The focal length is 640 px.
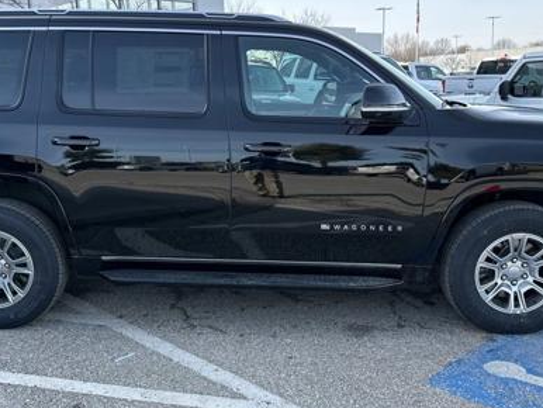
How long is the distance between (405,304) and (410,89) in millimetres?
1640

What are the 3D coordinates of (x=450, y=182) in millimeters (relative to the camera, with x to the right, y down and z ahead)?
(1101, -133, 4028)

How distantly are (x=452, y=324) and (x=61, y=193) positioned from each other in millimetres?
2764

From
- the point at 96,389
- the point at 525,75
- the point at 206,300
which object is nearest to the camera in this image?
the point at 96,389

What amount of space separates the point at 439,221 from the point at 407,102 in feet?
2.53

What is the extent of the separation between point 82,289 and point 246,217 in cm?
181

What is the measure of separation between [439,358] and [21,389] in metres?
2.44

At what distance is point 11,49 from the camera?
411cm

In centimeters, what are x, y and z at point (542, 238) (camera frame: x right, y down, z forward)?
(169, 22, 412)

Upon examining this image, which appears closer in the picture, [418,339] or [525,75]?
[418,339]

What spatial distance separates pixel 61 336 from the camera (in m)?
4.15

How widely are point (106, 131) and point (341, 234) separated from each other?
162cm

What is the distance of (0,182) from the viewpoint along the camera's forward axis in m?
4.13

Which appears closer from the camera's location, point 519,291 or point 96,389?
point 96,389

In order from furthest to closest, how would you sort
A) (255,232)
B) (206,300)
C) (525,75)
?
1. (525,75)
2. (206,300)
3. (255,232)

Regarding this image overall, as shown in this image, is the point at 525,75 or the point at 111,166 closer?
the point at 111,166

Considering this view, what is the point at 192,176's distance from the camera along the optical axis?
4025 millimetres

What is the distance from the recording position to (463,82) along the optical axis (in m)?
21.2

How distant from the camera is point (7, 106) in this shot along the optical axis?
13.3 ft

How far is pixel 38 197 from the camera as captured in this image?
411 cm

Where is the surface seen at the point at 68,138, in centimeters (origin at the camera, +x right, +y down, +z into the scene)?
(-128, -41, 399)

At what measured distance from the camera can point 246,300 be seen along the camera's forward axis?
192 inches

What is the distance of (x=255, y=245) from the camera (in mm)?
4129
